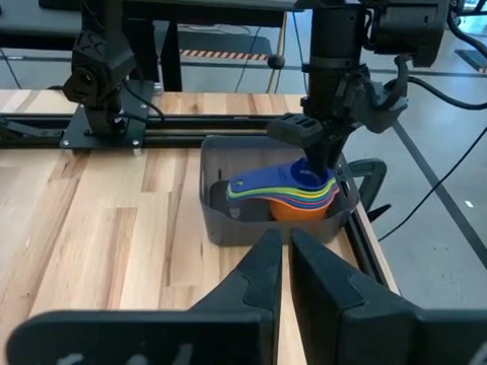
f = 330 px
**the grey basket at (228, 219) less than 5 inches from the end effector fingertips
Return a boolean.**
False

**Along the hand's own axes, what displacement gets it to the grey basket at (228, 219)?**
1.7 inches left, then 4.6 inches down, then 9.7 inches forward

